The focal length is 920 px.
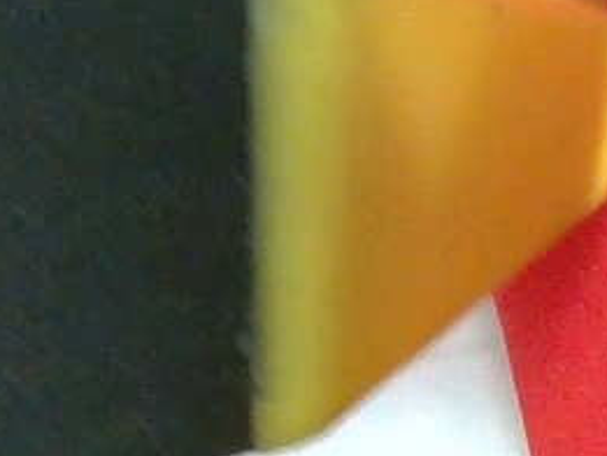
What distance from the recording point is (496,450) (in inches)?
4.01

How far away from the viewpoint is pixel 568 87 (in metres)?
0.07

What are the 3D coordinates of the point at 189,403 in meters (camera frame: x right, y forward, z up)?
(-0.007, 0.061, -0.012)

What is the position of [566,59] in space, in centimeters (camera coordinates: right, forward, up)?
(1.9, 6.4, 1.2)

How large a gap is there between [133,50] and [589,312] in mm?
54

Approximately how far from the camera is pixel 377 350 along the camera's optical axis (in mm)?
63

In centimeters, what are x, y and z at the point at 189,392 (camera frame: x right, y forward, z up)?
(-0.7, 6.1, -1.1)

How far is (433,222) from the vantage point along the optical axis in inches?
2.42

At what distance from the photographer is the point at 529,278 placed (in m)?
0.09

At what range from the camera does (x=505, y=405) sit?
0.10 metres

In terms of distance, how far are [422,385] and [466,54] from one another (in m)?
0.06

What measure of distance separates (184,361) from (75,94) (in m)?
0.02

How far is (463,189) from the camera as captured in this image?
0.06 metres

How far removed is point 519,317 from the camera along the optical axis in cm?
9.2

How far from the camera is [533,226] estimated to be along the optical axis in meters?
0.07

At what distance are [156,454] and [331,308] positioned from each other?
1.6 centimetres
